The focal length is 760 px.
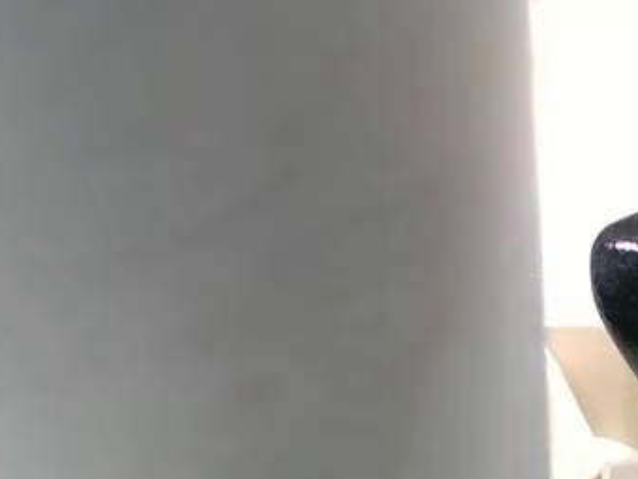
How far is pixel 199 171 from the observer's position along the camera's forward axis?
0.05 meters

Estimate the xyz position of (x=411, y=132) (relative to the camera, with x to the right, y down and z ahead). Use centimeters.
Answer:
(0.6, -0.7, 5.1)

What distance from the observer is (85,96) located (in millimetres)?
47

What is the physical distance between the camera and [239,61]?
0.153 ft

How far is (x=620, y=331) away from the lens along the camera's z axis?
0.09 m

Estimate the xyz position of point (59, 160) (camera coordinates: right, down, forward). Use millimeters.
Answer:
(-17, -5, 49)

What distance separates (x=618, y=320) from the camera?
0.299 ft

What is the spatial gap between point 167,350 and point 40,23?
24mm

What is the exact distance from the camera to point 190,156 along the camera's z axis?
0.05m

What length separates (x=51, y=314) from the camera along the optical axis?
0.06 metres

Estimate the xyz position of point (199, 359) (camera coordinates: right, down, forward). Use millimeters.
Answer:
(-9, 9, 56)

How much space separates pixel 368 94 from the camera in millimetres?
49

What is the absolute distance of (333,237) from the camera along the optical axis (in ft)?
0.17
